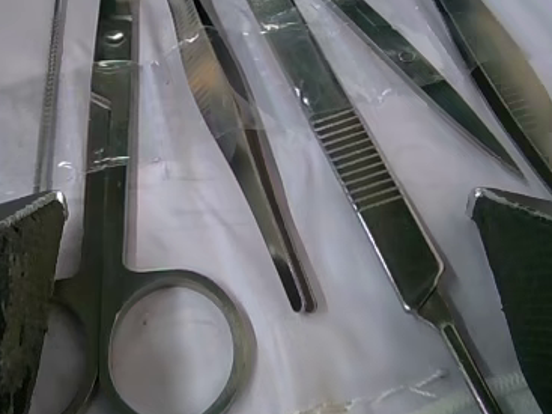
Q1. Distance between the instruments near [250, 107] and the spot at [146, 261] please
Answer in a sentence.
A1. The instruments near [250, 107] and the spot at [146, 261] sit about 0.039 metres from each other.

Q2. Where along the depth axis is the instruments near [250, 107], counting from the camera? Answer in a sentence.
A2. The image puts the instruments near [250, 107] at a depth of 0.120 metres.

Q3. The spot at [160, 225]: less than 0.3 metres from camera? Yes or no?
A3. Yes.

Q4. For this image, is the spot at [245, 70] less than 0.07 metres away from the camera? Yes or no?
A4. No.

